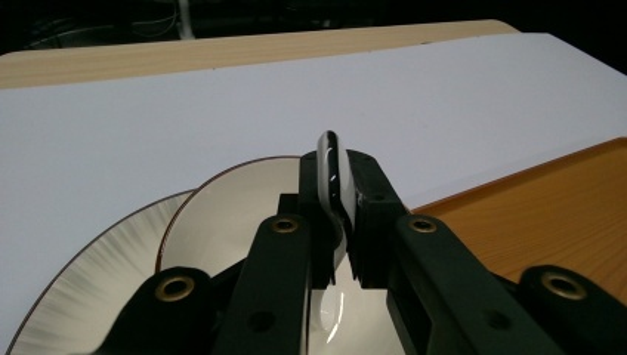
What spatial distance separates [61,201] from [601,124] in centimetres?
54.6

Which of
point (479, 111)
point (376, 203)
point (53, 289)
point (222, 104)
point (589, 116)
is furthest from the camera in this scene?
point (589, 116)

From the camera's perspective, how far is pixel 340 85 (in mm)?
352

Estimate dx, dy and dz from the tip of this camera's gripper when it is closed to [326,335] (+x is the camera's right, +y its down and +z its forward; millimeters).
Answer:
(-3, 77, 58)

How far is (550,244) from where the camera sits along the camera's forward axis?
0.801 feet

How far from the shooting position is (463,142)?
0.318m

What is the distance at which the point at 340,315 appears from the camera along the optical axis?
0.179 meters

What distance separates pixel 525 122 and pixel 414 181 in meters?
0.189

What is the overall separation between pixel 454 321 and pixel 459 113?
1.128ft

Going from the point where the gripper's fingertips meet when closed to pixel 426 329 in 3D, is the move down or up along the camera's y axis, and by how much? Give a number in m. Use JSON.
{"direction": "down", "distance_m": 0.025}

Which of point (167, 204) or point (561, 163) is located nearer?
point (167, 204)

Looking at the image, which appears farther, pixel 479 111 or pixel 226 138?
pixel 479 111

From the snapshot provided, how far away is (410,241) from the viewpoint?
0.069m

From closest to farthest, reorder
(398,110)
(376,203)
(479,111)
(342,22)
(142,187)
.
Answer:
1. (376,203)
2. (142,187)
3. (398,110)
4. (479,111)
5. (342,22)

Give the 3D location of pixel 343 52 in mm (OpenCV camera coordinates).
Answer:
(42, -173, 443)

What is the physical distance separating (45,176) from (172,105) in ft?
0.363

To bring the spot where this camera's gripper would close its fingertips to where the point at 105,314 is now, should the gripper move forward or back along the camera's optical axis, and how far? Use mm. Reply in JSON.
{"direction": "forward", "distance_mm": 47}

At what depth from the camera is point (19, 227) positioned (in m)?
0.193

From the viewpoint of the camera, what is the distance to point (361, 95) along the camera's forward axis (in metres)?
0.345

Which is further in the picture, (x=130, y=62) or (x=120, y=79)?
(x=130, y=62)

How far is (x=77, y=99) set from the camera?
27.4 cm

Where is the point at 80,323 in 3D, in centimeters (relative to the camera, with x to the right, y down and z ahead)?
(-11.2, 7.0, 15.2)

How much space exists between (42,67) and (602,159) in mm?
582

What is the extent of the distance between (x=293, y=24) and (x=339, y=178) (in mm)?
1208

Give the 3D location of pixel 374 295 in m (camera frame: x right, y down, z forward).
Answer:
(0.035, 0.067, 0.182)

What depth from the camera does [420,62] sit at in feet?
1.358

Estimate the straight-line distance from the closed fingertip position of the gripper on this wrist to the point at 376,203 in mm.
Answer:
33
